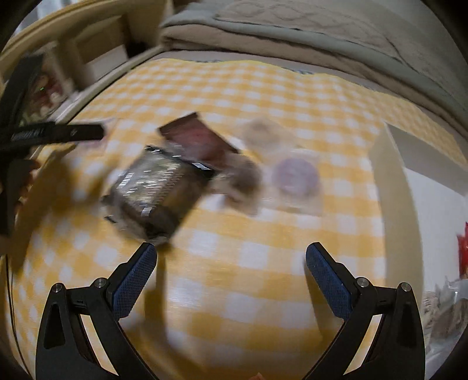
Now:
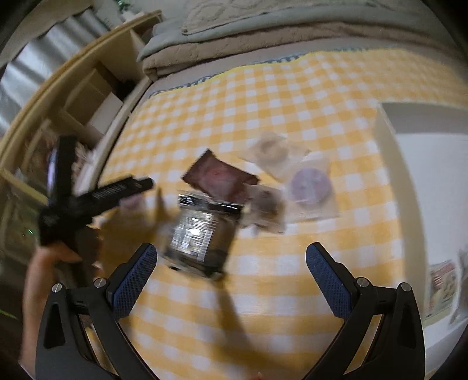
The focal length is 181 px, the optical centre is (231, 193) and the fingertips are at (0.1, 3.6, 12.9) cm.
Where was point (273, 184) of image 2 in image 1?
[256, 162]
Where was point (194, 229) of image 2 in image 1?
[150, 177]
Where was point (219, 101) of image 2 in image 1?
[223, 81]
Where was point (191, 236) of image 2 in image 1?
[143, 183]
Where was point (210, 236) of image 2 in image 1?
[167, 188]
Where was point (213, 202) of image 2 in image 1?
[183, 158]
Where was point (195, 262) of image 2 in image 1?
[139, 214]
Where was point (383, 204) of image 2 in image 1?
[369, 218]
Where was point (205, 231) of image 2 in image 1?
[162, 181]
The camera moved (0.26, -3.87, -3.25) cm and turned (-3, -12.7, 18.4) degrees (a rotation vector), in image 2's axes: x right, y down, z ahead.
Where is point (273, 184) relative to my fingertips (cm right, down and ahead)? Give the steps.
In image 1: (256, 162)
Lens distortion: small
Without the rotation = (256, 162) rotated by (3, 12.7, -18.4) degrees = (285, 137)
Parallax in y = 137 - 184 = -47 px
Pixels from centre = 137 - 193 = -56 px
Depth = (focal length × move down - pixels from centre × move ahead) / parallax = (181 × (-3.87) - (-56) × (-3.25)) / (-47) = (-700.47 - 182) / (-47) = -882.47 / (-47) = 18.8 cm
Right of the camera = (x - centre x) × depth / focal length = (273 - 231) × 18.8 / 181 = 4.4 cm
Down from the camera = (y - centre y) × depth / focal length = (184 - 193) × 18.8 / 181 = -0.9 cm
From the fingertips = (right, down, depth) - fingertips = (4.4, -0.9, 18.8) - (0.1, 3.6, 12.9) = (4.3, -4.5, 5.9) cm
Between the fingers? no
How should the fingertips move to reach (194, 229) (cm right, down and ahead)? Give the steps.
In image 1: (150, 177)
Lens distortion: small
Without the rotation = (150, 177) rotated by (3, 12.7, -18.4) degrees = (191, 188)
Parallax in y = 188 - 229 = -41 px
Pixels from centre = 188 - 193 = -5 px
Depth = (focal length × move down - pixels from centre × move ahead) / parallax = (181 × (-3.87) - (-5) × (-3.25)) / (-41) = (-700.47 - 16.25) / (-41) = -716.72 / (-41) = 17.5 cm
Right of the camera ≈ -3.7 cm
Down from the camera ≈ 3.7 cm
From the fingertips = (right, down, depth) - fingertips = (-3.7, 3.7, 17.5) - (0.1, 3.6, 12.9) = (-3.8, 0.1, 4.6) cm
Between the fingers? no
